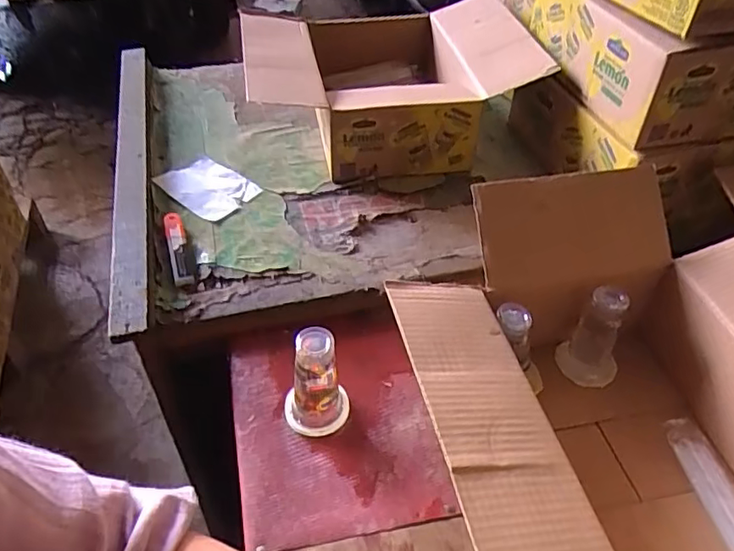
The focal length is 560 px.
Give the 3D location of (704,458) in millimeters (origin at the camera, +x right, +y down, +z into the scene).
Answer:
(366, 198, 605)

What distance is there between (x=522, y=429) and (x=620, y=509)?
197mm

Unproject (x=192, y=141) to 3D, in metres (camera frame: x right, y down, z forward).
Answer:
(-0.302, -0.231, 0.969)

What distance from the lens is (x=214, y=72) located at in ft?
3.73

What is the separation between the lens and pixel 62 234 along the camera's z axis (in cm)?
182.0

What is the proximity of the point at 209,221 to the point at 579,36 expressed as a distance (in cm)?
62.5

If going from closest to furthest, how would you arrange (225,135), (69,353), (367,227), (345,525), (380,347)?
(345,525)
(380,347)
(367,227)
(225,135)
(69,353)

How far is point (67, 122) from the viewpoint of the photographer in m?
2.33

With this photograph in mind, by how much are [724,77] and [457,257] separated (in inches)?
15.94

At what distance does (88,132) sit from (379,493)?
223.6 cm

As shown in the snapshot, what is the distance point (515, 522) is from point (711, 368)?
1.210 ft

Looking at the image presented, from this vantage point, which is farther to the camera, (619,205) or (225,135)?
(225,135)

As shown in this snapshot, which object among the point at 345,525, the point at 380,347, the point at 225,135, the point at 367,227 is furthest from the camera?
the point at 225,135

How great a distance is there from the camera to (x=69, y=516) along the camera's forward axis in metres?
0.27

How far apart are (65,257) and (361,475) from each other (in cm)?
149.1

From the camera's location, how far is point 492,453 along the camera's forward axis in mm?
455

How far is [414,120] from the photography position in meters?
0.85

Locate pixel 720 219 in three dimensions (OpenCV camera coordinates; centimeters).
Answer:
(55.6, -8.9, 87.9)

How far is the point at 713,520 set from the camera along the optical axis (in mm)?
564

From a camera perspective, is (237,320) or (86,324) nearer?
(237,320)

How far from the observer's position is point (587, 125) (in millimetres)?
828

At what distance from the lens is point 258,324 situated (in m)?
0.72

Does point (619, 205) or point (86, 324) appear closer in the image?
point (619, 205)
